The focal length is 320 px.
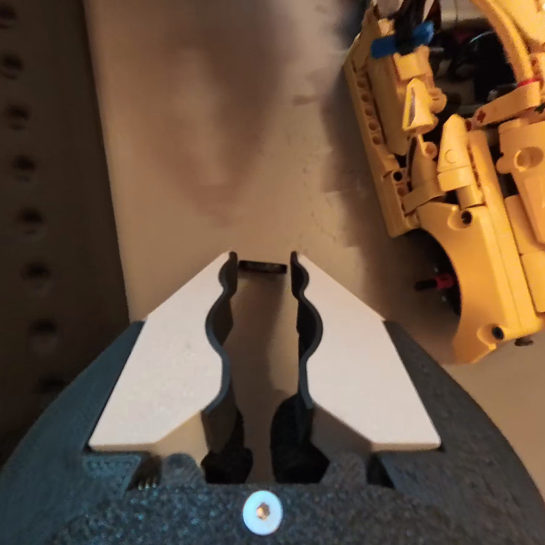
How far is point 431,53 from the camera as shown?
0.498ft

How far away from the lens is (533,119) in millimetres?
128

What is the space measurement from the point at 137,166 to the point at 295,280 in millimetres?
96

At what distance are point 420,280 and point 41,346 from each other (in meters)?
0.178

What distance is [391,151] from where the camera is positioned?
0.559 ft

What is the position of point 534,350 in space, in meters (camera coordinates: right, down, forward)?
(0.147, 0.045, 0.181)

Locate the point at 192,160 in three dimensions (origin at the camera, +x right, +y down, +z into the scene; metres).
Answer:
(-0.040, -0.055, 0.163)

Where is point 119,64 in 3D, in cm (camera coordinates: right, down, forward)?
(-7.6, -10.2, 16.4)

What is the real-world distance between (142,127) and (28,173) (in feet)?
0.183

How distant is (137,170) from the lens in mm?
157

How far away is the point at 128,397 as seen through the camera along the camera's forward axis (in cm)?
7.0

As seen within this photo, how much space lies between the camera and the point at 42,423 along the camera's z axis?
6.4 centimetres

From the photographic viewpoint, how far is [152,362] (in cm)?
8.0

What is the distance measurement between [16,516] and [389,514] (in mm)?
60

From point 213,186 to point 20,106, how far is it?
8.2cm

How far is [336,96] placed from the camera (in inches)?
7.25

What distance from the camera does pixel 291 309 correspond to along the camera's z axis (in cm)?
16.0

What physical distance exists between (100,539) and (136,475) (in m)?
0.012
